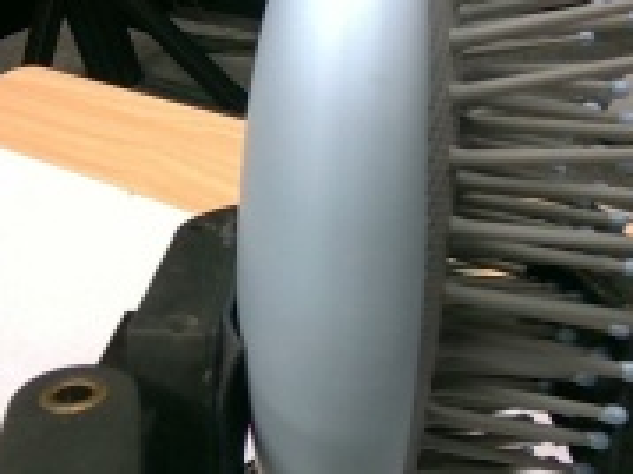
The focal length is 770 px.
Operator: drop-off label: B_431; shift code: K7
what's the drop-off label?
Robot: The drop-off label is B_431.
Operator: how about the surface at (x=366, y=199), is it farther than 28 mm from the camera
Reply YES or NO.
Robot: YES
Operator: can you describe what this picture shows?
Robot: A grey hairbrush with its bristles pointing right is up close against a black gripper part, with a white surface and a light wood-look surface behind it.
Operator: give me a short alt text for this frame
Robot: Close-up of a grey hairbrush
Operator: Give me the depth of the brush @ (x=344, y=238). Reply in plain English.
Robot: Depth: 67 mm.
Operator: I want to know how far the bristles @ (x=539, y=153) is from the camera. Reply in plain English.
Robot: It's 84 mm away.
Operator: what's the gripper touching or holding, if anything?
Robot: A grey hairbrush
